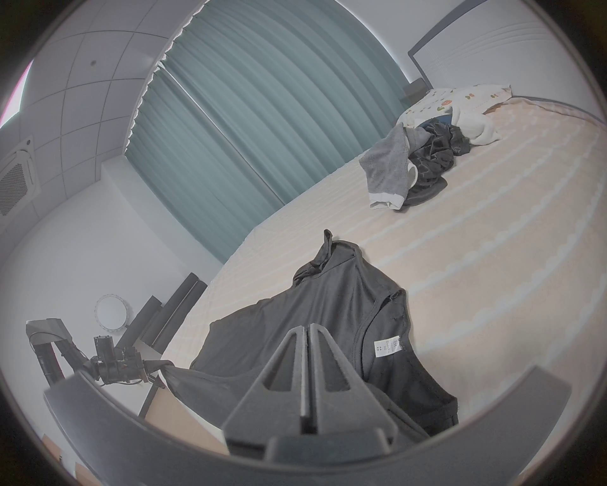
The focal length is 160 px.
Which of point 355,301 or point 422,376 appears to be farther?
point 355,301

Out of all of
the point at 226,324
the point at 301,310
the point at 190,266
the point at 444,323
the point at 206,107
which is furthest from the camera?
the point at 190,266

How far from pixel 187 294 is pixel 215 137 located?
6.823ft

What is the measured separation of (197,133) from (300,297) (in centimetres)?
209.0

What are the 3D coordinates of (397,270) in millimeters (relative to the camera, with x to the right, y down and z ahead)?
(147, 42, 233)

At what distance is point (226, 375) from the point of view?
0.911ft

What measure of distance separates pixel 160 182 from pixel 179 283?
150.2cm

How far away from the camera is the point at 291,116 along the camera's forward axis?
126.6cm

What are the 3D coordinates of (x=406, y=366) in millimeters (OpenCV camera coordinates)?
(106, 127, 127)

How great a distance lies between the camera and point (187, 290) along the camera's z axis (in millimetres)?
2025

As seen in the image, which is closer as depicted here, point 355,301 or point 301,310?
point 355,301

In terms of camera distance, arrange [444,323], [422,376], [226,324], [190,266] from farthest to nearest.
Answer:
[190,266] > [226,324] > [444,323] > [422,376]

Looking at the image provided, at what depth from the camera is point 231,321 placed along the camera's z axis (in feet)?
1.45

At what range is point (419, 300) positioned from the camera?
6.90 inches

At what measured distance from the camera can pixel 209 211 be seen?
202.5 centimetres

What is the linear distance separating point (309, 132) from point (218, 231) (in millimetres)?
1776

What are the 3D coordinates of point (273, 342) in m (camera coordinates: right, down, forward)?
(-0.056, 0.187, 0.277)

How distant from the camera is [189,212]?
2.08 metres

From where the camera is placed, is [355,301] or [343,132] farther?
[343,132]

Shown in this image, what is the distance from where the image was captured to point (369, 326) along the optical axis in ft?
0.64

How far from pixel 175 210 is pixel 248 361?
2688 mm

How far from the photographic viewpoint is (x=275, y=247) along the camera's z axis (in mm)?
709

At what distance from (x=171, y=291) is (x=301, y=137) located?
2547mm
